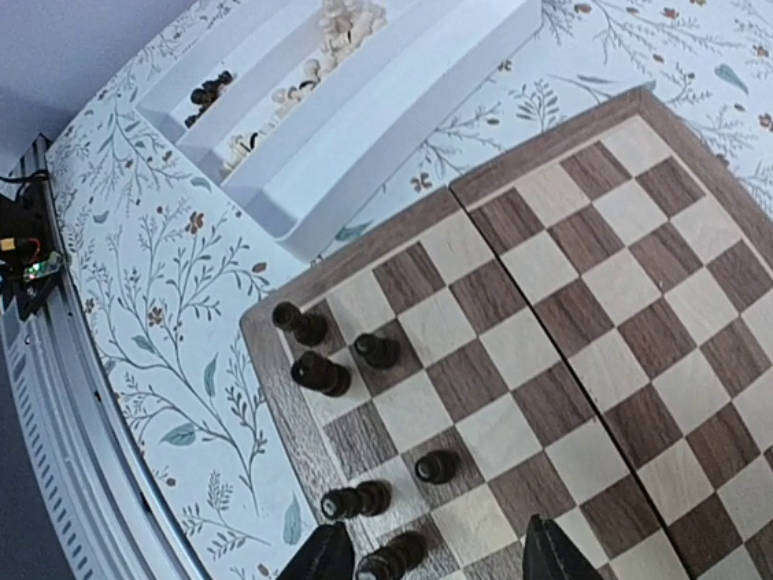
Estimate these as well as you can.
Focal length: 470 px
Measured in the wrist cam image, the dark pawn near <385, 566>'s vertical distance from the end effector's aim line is 7 centimetres down.
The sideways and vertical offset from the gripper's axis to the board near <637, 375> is 9 centimetres right and 3 centimetres down.
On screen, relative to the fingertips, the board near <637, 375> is higher.
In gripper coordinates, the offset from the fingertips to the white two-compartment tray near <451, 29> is 2 centimetres right, 14 centimetres up and 33 centimetres forward.
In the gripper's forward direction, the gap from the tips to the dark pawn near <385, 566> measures 4 centimetres.
